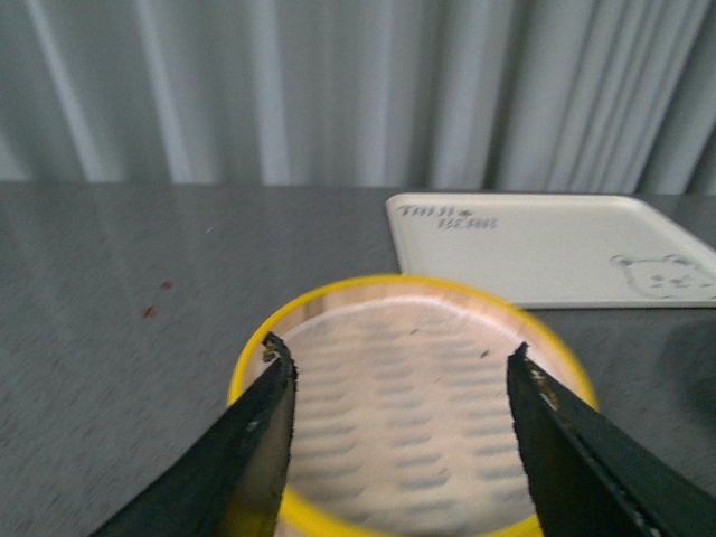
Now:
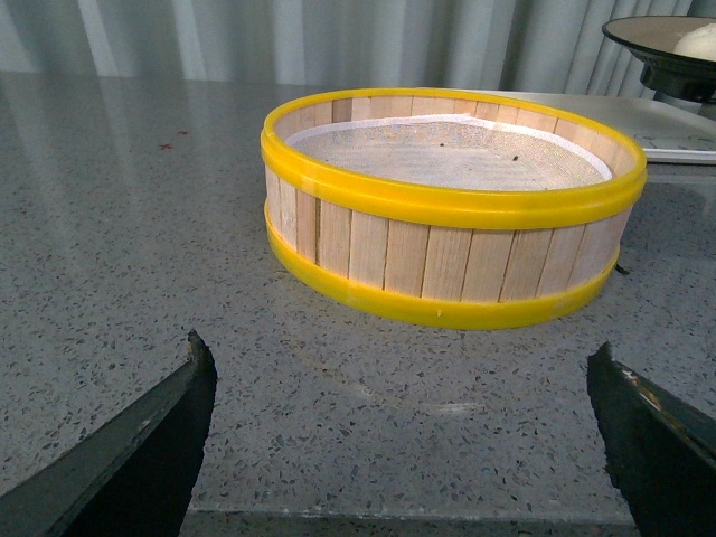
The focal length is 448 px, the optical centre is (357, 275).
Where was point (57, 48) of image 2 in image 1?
[48, 158]
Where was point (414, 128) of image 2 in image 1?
[387, 309]
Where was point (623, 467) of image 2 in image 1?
on the gripper
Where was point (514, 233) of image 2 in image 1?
out of view
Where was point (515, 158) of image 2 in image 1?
[483, 353]
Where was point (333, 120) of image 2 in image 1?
[308, 317]
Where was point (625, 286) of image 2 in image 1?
out of view
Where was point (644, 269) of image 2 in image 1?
hidden
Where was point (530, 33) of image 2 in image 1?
[511, 133]
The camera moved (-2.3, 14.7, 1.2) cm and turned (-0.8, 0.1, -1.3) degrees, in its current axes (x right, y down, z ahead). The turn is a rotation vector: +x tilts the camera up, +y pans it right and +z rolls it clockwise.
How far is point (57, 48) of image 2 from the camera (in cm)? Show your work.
Same point in image 1: (48, 158)
Lens distortion: small
Corrected for the turn = (48, 158) rotated by (0.8, -0.1, 1.3) degrees = (48, 144)
Shift in y = 144 - 48 = 96 px
Pixels from centre = 144 - 275 = -131 px
Depth = (focal length * move down - pixels from centre * move ahead) / shift = (448 * 14.7 - (-131) * 1.2) / 96 = (6585.6 - (-157.2)) / 96 = 6742.8 / 96 = 70.2 cm
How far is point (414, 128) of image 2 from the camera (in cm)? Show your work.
Same point in image 1: (387, 309)
Lens distortion: small
Corrected for the turn = (387, 309) rotated by (0.8, -0.1, 1.3) degrees = (385, 303)
Shift in y = 303 - 128 = 175 px
Pixels from centre = 303 - 275 = 28 px
Depth = (focal length * move down - pixels from centre * move ahead) / shift = (448 * 14.7 - 28 * 1.2) / 175 = (6585.6 - 33.6) / 175 = 6552 / 175 = 37.4 cm
